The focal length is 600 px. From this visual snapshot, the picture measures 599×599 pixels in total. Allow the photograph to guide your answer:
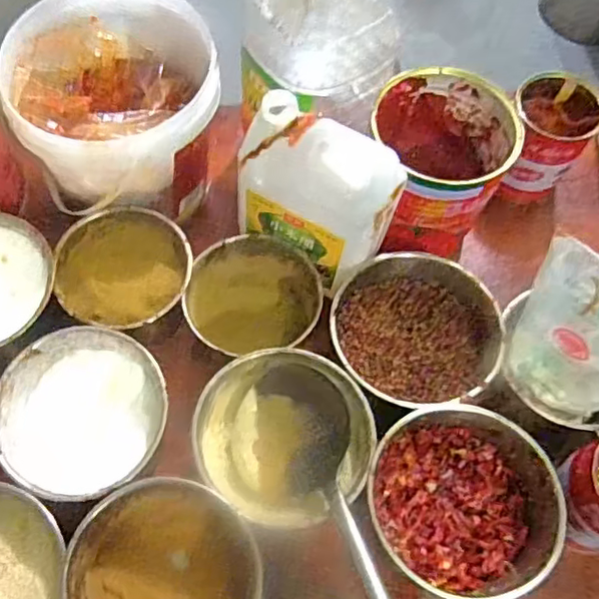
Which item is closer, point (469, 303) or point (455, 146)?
point (469, 303)

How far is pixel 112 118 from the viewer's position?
60.8 cm

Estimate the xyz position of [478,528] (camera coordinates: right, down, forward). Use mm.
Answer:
(178, 232, 614)

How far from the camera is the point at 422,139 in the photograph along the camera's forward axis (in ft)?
2.520

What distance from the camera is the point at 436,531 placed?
0.614 meters

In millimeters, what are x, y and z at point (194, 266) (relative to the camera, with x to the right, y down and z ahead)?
(-118, -35, 662)

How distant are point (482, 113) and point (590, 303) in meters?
0.260

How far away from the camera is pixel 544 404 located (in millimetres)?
680

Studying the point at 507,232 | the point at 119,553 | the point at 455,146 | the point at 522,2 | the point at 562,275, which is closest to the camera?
the point at 119,553

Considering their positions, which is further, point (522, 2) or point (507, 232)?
point (522, 2)

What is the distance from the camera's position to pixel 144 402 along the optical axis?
24.13 inches

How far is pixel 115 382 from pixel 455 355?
0.372m

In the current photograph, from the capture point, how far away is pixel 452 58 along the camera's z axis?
2.536 m

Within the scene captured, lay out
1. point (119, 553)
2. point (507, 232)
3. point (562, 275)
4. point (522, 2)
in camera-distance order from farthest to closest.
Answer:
point (522, 2)
point (507, 232)
point (562, 275)
point (119, 553)

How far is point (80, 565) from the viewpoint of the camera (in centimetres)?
51.7

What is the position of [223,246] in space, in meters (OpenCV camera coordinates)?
(-0.090, -0.060, 0.696)

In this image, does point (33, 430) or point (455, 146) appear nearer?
point (33, 430)

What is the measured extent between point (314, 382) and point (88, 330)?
0.782ft

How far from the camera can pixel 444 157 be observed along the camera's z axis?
78.1 cm

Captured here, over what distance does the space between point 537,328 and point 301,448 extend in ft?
0.927

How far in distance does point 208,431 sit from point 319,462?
12.3 cm

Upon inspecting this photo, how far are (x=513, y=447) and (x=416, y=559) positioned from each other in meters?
0.150

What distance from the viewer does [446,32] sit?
2.530m
